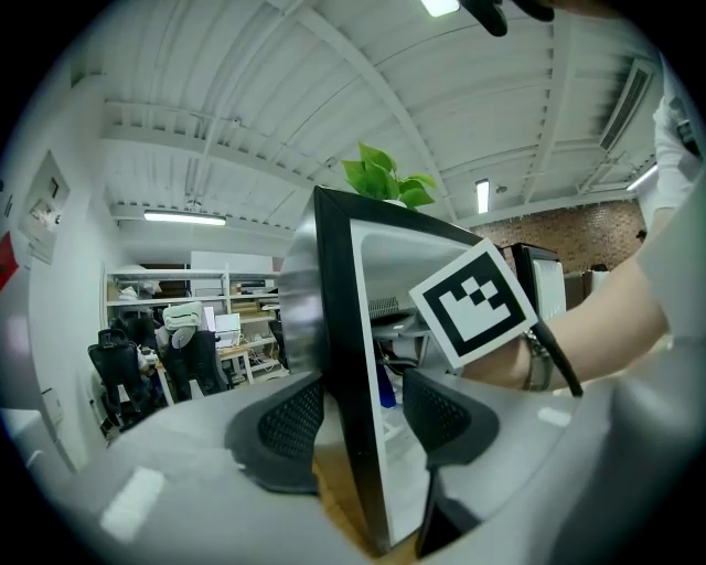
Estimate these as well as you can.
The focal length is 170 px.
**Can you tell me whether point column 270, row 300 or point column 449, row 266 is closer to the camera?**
Point column 449, row 266, I think.

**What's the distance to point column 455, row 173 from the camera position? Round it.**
About 205 cm from the camera.

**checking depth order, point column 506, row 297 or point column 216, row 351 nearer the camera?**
It looks like point column 506, row 297 is nearer.

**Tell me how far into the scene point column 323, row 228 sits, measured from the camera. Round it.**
It's about 9 cm away.

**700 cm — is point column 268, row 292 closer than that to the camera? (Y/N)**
Y

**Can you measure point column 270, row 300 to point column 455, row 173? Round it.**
My estimate is 382 cm.

